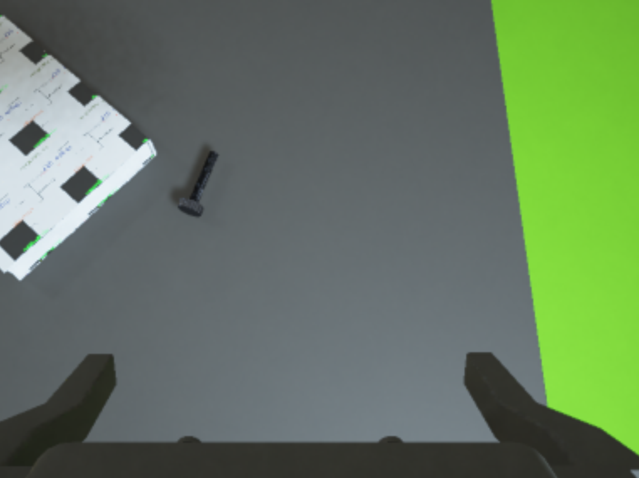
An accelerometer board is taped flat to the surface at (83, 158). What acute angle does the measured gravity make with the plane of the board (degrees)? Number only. 90
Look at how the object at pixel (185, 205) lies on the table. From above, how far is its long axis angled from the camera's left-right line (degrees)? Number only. 72
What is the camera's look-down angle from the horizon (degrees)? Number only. 72
